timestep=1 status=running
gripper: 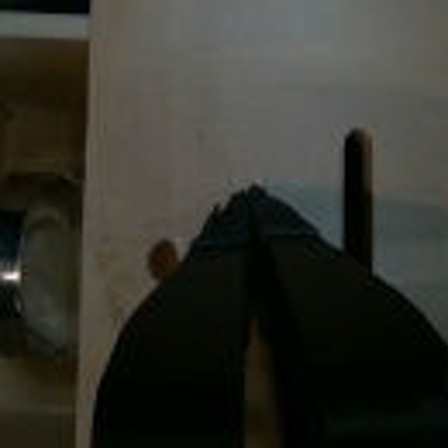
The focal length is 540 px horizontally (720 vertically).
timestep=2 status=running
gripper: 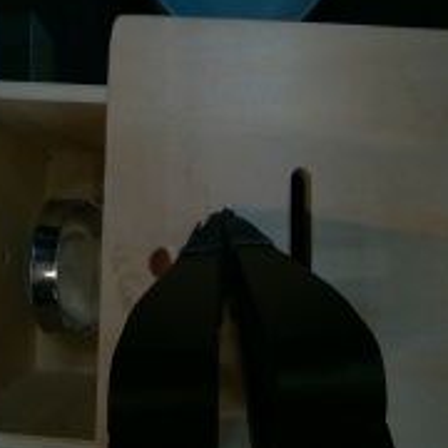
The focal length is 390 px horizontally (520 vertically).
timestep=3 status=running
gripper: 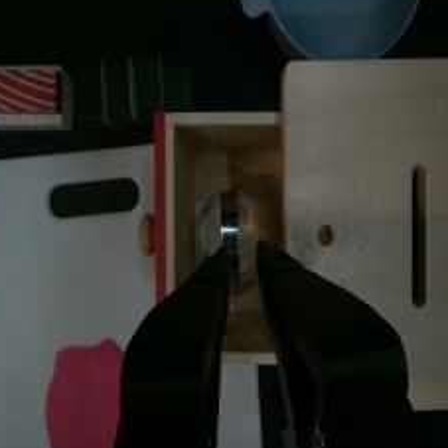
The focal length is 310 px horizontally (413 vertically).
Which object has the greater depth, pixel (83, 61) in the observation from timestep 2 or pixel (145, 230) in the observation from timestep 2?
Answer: pixel (83, 61) in the observation from timestep 2
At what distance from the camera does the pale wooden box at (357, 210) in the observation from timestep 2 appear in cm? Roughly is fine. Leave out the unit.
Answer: 13
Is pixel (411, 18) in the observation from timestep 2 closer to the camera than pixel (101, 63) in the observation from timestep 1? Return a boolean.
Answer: false
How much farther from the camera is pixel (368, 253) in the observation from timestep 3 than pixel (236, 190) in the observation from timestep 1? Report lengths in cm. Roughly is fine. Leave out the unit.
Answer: 4
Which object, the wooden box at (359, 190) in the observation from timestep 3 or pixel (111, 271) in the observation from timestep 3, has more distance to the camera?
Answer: pixel (111, 271) in the observation from timestep 3
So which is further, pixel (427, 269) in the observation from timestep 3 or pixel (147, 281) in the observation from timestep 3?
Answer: pixel (147, 281) in the observation from timestep 3
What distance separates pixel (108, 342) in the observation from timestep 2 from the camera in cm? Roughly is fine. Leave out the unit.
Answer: 12
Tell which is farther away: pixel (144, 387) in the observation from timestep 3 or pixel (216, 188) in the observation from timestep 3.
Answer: pixel (216, 188) in the observation from timestep 3
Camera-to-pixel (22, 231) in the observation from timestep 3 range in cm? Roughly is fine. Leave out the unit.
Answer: 28
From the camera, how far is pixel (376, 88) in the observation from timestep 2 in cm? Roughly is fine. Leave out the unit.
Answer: 13
